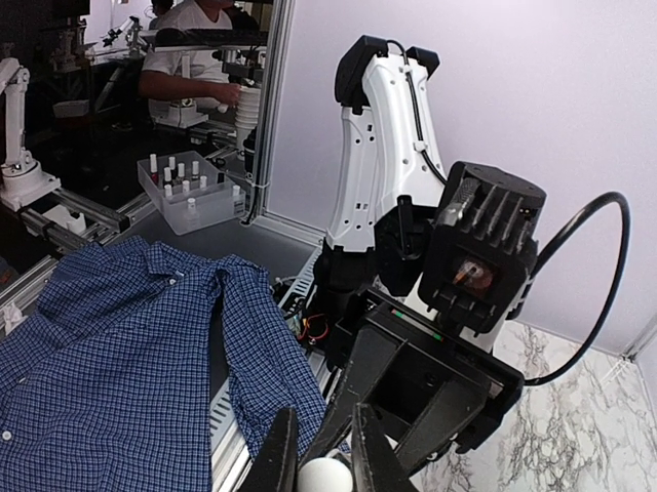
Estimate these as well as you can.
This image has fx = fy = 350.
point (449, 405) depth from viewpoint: 12.8 cm.
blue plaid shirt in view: 1.
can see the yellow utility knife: 0.
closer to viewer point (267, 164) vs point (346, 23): Point (346, 23).
